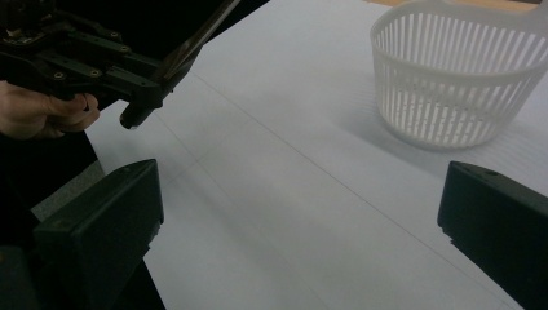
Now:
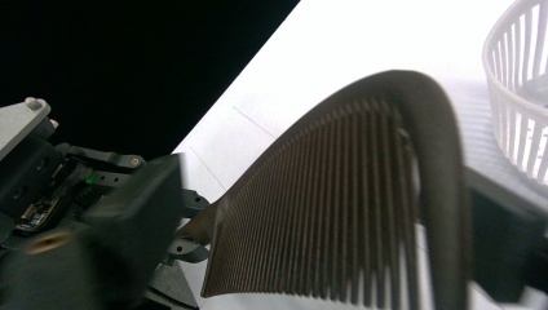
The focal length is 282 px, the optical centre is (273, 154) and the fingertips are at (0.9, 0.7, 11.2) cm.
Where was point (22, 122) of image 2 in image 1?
out of view
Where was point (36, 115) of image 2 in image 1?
out of view
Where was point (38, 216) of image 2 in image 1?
[25, 38]
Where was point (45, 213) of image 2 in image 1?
[32, 38]
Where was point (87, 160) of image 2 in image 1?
[72, 22]
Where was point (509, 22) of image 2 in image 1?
[394, 17]
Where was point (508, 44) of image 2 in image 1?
[392, 31]
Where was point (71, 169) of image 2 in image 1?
[59, 21]
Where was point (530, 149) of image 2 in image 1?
[399, 101]
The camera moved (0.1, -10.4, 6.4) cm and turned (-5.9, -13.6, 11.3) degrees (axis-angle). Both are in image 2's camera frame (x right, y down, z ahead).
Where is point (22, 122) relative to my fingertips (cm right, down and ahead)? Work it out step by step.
In image 1: out of view, so can't triangulate
Depth ≈ 14.7 cm
Right of the camera = (x - centre x) × depth / focal length = (22 - 273) × 14.7 / 282 = -13.1 cm
Down from the camera = (y - centre y) × depth / focal length = (122 - 154) × 14.7 / 282 = -1.7 cm
Offset = (right, down, depth) - fingertips = (-13.1, -1.7, 14.7) - (0.9, 0.7, 11.2) = (-14.0, -2.4, 3.5) cm
Between the fingers? no
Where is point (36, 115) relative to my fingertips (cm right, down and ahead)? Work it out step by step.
In image 1: out of view, so can't triangulate
Depth ≈ 14.8 cm
Right of the camera ≈ -12.6 cm
Down from the camera ≈ -2.1 cm
Offset = (right, down, depth) - fingertips = (-12.6, -2.1, 14.8) - (0.9, 0.7, 11.2) = (-13.5, -2.8, 3.6) cm
Between the fingers? no
